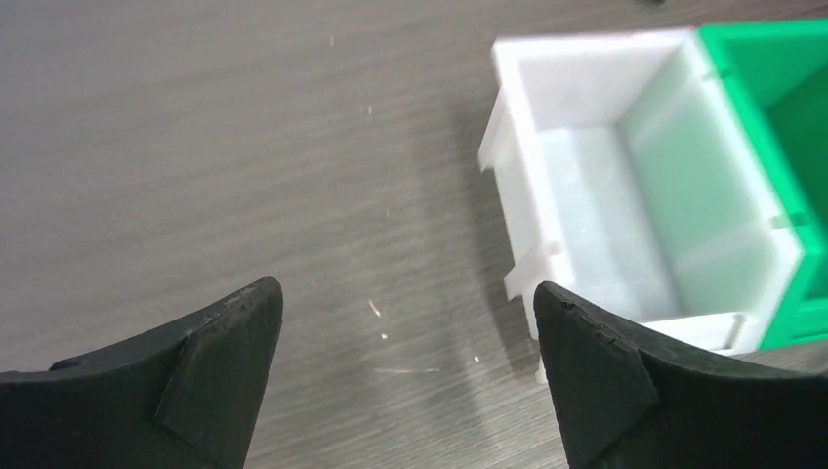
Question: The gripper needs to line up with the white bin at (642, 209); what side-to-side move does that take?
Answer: right: 158 mm

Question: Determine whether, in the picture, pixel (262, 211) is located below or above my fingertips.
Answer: above

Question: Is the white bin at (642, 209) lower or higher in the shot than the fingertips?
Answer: higher

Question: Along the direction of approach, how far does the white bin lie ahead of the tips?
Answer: 115 mm

